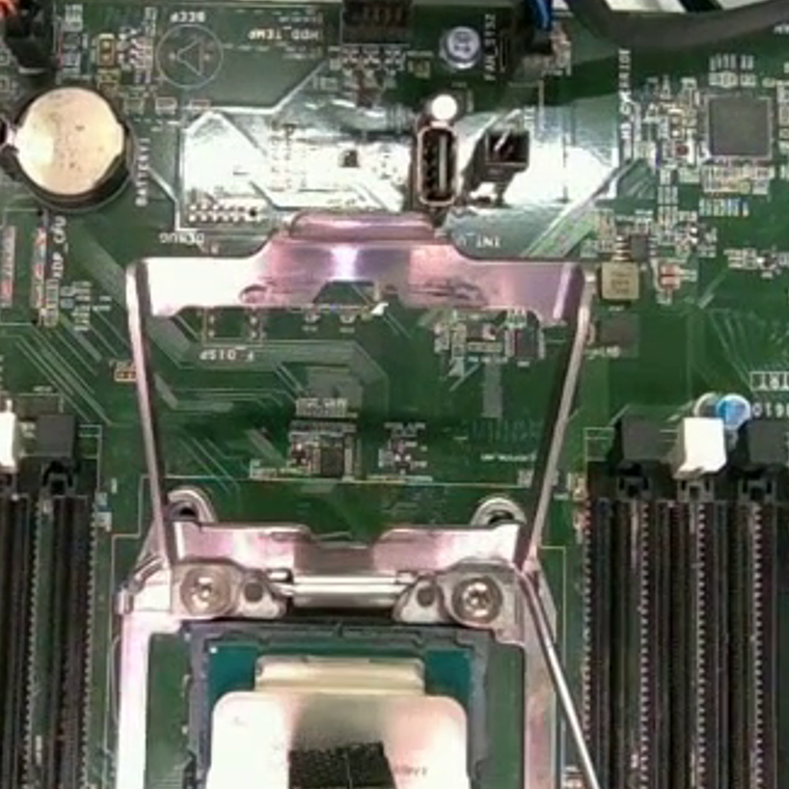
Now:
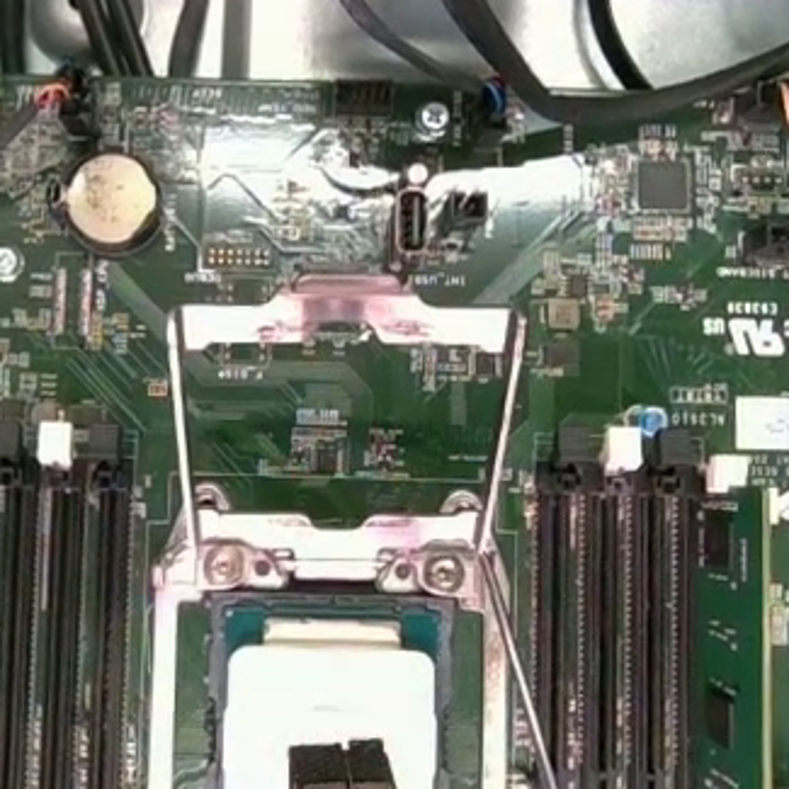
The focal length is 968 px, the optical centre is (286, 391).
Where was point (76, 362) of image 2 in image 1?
[28, 342]
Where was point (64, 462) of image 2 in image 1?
[6, 462]
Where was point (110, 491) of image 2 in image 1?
[66, 498]
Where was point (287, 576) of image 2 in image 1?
[284, 602]
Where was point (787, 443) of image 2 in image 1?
out of view
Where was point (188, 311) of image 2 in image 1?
[154, 265]
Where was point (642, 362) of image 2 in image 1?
[715, 341]
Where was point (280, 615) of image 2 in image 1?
[276, 652]
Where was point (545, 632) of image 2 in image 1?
[600, 671]
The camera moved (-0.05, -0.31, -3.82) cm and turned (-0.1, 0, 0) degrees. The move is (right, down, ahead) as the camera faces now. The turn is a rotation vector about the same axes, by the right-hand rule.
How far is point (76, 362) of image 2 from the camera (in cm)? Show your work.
Match in image 1: (28, 342)
Lens distortion: small
With the camera's turn undone = (28, 342) rotated by (0.1, 0, 0) degrees = (28, 340)
Parallax in x = 28 − 76 = -48 px
Pixels from centre = 28 − 286 = -258 px
Depth = (focal length × move right − pixels from centre × move ahead) ÷ parallax = (968 × (-0.05) − (-258) × (-3.82)) ÷ (-48) = (-48.4 − 985.56) ÷ (-48) = -1033.96 ÷ (-48) = 21.5 cm
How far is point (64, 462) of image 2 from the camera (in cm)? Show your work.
Match in image 1: (6, 462)
Lens distortion: small
With the camera's turn undone = (6, 462) rotated by (0.1, 0, 0) degrees = (6, 460)
Parallax in x = 6 − 64 = -58 px
Pixels from centre = 6 − 286 = -280 px
Depth = (focal length × move right − pixels from centre × move ahead) ÷ parallax = (968 × (-0.05) − (-280) × (-3.82)) ÷ (-58) = (-48.4 − 1069.6) ÷ (-58) = -1118 ÷ (-58) = 19.3 cm
